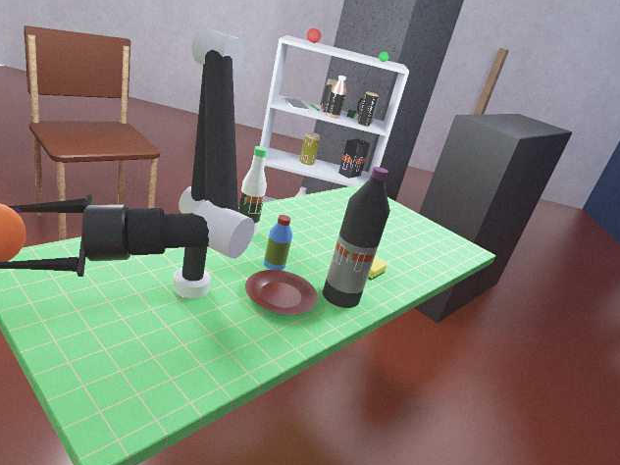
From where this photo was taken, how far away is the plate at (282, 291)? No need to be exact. 100 cm
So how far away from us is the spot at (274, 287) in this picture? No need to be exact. 100 cm
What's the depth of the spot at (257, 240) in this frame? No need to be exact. 118 cm
